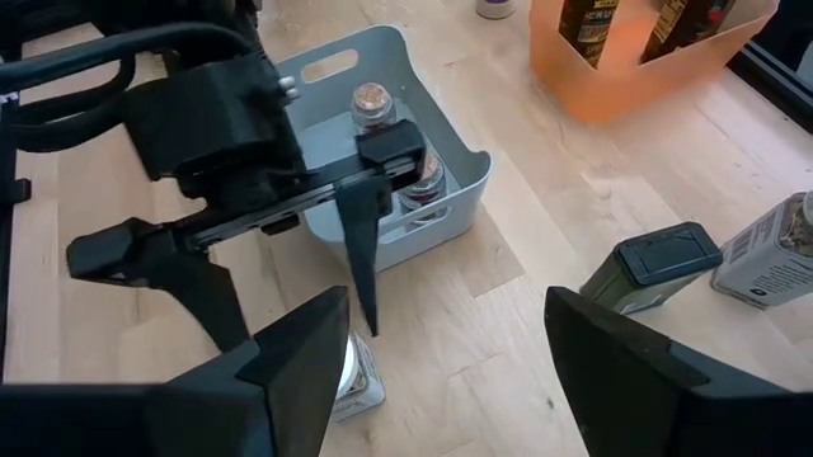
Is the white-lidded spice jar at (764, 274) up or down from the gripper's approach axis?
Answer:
down
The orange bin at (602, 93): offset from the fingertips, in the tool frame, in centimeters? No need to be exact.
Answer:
right: 16 centimeters, up: 4 centimeters, forward: 28 centimeters
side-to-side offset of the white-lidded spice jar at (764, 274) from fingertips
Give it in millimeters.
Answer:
right: 226 millimeters
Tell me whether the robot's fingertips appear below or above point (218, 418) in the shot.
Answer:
above
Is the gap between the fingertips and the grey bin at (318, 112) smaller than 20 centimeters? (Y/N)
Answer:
N
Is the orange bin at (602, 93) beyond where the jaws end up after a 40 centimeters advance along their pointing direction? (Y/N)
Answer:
N
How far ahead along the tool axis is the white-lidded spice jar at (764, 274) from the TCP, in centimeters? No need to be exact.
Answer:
~15 centimeters
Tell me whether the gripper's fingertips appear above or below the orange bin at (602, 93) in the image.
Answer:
below
